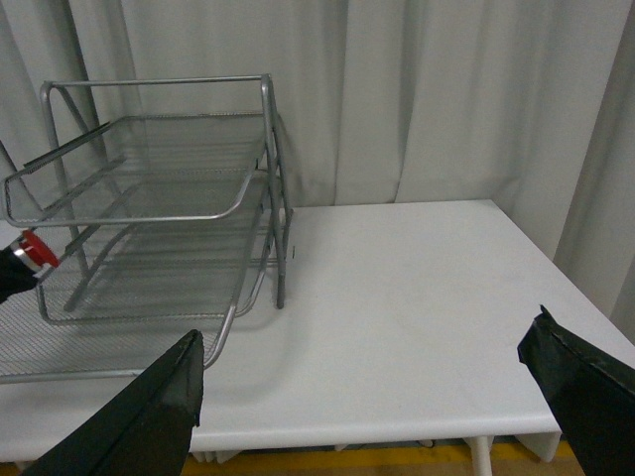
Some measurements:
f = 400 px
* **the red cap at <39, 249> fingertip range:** 35.9 centimetres
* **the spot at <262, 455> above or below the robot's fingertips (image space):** below
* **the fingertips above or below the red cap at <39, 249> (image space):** below
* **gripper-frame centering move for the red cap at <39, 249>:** left 25.8 centimetres, down 11.1 centimetres
